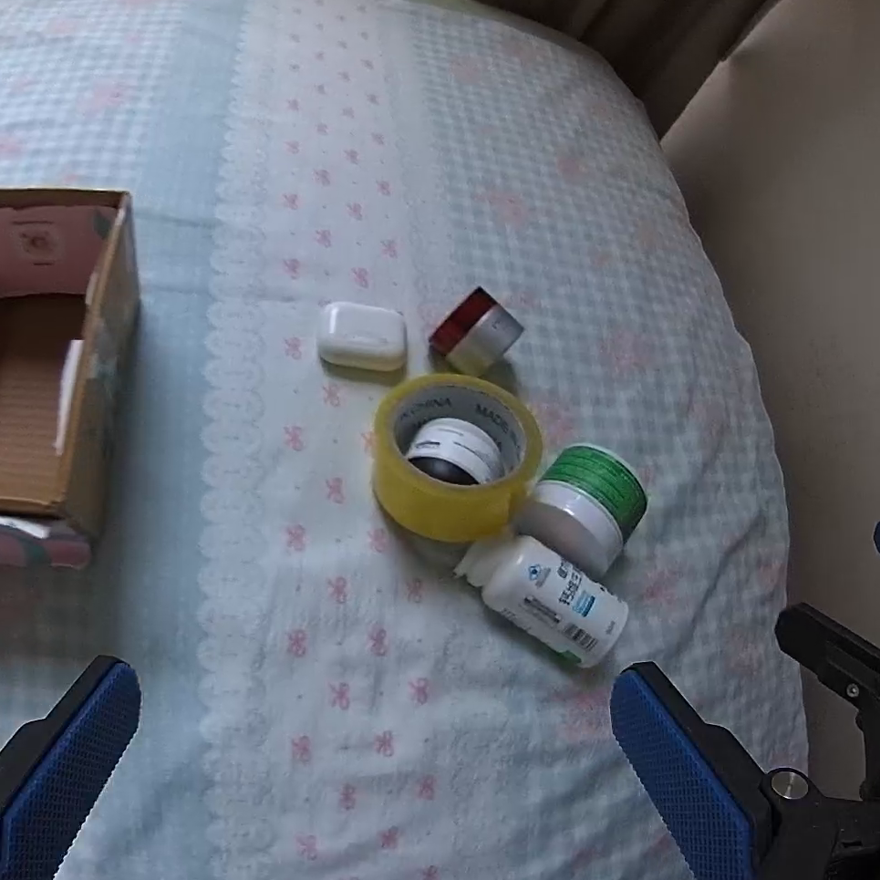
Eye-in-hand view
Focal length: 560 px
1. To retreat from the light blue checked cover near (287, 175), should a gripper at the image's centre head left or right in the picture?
Right.
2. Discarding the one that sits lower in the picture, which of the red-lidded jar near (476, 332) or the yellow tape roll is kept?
The red-lidded jar.
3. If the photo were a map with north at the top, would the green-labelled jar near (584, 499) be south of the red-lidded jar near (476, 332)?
Yes.
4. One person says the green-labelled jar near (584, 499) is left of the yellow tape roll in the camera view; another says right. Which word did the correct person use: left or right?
Right.
